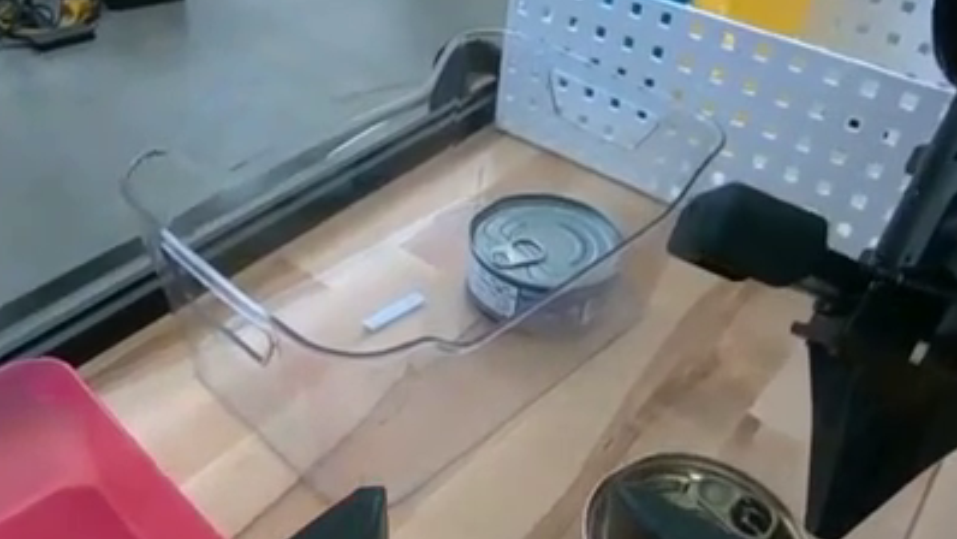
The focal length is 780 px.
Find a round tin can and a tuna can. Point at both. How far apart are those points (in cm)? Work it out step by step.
Round tin can: at (539, 234), depth ≈ 43.1 cm
Tuna can: at (717, 494), depth ≈ 27.2 cm
Gap across the image ≈ 12.7 cm
Depth gap = 43.1 − 27.2 = 15.9 cm
Straight-line distance = √(gap across the image² + depth gap²) = √(12.7² + 15.9²) = 20.3 cm
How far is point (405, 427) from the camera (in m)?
0.357
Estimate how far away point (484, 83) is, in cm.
57.4
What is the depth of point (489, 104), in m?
0.570
